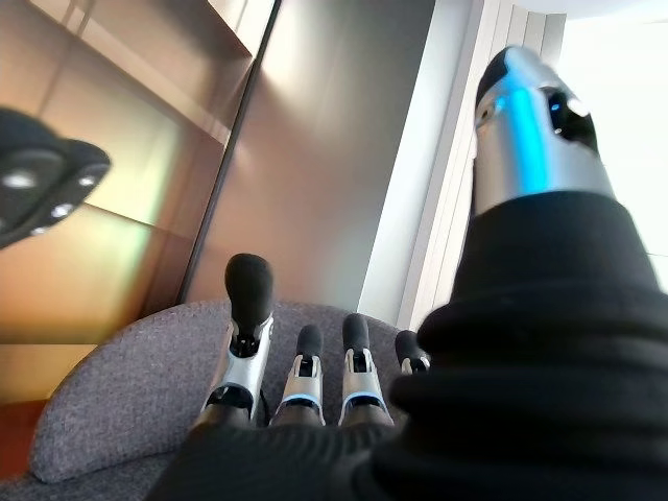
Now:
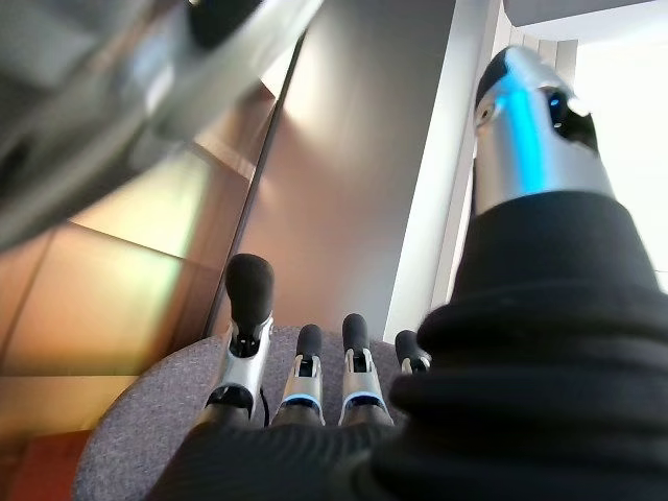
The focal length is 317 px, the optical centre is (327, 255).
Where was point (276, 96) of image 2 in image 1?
[253, 54]
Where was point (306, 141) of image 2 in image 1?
[284, 106]
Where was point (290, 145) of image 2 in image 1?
[268, 110]
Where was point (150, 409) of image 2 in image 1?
[112, 377]
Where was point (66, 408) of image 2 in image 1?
[29, 376]
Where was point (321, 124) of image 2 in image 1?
[301, 89]
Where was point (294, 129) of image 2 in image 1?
[272, 93]
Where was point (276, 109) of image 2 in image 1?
[253, 68]
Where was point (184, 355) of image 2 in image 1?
[148, 323]
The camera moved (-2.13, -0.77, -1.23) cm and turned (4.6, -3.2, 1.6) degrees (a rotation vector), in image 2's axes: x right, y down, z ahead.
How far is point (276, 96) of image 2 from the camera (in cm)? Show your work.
Match in image 1: (253, 54)
Lens distortion: small
Without the rotation = (253, 54) rotated by (-4.6, 3.2, -1.6) degrees = (269, 92)
Disparity in x = 269 - 276 = -7 px, too small to triangulate
Depth: about 132.6 cm
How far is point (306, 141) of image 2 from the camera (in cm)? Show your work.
Match in image 1: (284, 106)
Lens distortion: small
Without the rotation = (284, 106) rotated by (-4.6, 3.2, -1.6) degrees = (299, 138)
Disparity in x = 299 - 306 = -7 px, too small to triangulate
Depth: about 118.7 cm
